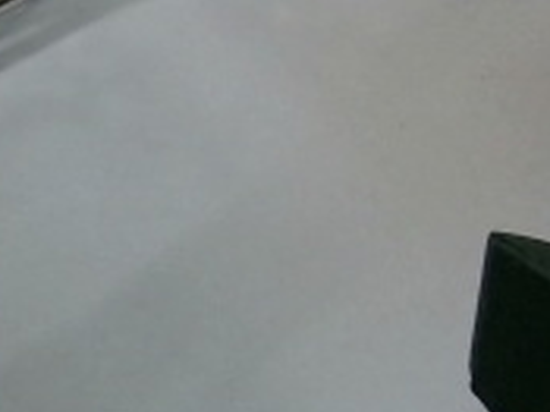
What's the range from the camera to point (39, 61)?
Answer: Looks like 22.6 cm.
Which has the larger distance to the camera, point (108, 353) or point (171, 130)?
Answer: It would be point (171, 130).
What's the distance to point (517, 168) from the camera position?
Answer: Somewhere near 25.0 cm.
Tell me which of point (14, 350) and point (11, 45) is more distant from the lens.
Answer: Point (11, 45).
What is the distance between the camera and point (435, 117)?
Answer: Approximately 25.3 cm.
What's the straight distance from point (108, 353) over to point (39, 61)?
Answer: About 10.6 cm apart.
